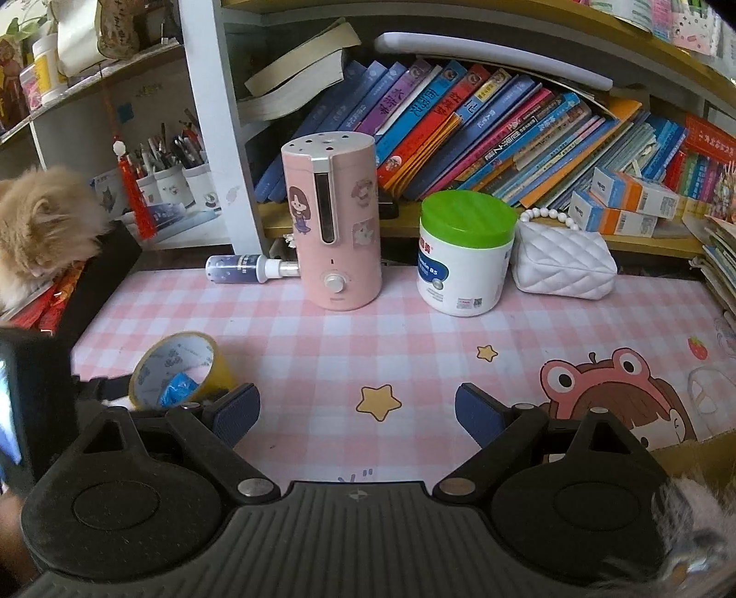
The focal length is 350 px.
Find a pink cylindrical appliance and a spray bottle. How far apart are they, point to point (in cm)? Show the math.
Pink cylindrical appliance: at (332, 221), depth ≈ 27.8 cm
Spray bottle: at (245, 269), depth ≈ 37.4 cm
Gap in the image plane ≈ 10.8 cm
Depth gap = 37.4 - 27.8 = 9.6 cm
Distance = √(gap in the image plane² + depth gap²) = √(10.8² + 9.6²) = 14.4 cm
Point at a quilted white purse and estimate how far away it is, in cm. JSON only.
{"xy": [563, 266], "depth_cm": 30.5}
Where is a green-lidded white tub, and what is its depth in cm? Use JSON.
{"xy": [464, 258], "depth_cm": 28.2}
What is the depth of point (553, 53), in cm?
31.2
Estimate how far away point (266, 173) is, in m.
0.43
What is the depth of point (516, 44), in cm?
31.2
